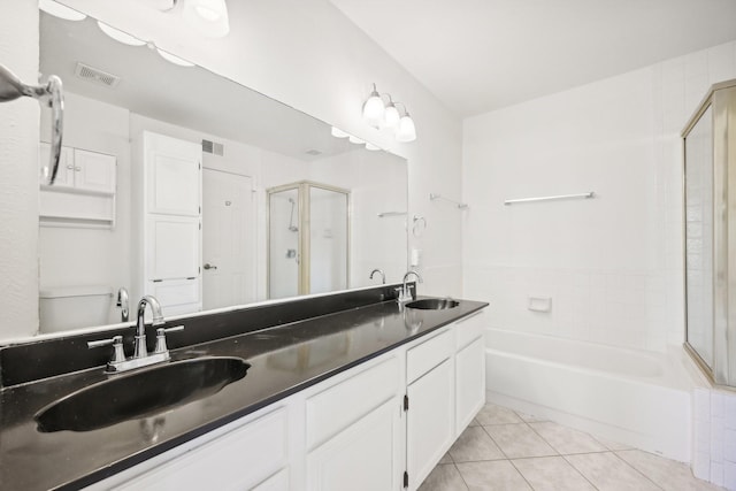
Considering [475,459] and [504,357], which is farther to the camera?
[504,357]

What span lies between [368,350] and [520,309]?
242 centimetres

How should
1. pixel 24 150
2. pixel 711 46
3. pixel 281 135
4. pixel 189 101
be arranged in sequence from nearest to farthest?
pixel 24 150 → pixel 189 101 → pixel 281 135 → pixel 711 46

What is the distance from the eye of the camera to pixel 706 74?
7.49 ft

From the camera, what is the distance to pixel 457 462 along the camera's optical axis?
1.86m

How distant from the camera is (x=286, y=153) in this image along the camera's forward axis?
64.3 inches

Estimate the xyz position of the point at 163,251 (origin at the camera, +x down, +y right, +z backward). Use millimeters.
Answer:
(21, -755, -1173)

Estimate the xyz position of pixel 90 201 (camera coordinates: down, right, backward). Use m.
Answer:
(-0.14, -0.88, -1.00)

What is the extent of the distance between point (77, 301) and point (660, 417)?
9.63ft

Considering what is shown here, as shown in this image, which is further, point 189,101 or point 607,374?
point 607,374

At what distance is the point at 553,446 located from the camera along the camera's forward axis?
200cm

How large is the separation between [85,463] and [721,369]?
2711 millimetres

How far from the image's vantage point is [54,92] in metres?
0.63

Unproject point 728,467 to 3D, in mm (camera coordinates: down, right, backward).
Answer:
(1152, 1872, -1646)

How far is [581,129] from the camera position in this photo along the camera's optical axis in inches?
110

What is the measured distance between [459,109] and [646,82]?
146cm

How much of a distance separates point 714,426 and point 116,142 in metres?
3.04

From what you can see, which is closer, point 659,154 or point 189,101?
point 189,101

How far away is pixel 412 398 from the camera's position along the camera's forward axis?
1.40 metres

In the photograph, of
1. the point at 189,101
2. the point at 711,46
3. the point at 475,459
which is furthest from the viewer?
the point at 711,46

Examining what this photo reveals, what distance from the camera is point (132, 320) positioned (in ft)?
3.52

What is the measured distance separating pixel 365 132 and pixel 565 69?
1776mm

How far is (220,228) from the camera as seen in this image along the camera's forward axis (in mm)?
1354
